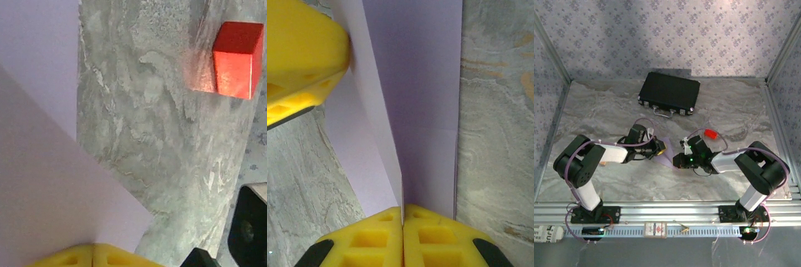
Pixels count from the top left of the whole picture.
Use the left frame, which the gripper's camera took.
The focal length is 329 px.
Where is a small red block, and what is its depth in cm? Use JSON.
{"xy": [237, 58], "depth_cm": 24.5}
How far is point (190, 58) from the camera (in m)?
0.215
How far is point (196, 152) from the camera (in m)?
0.288
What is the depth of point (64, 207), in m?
0.086
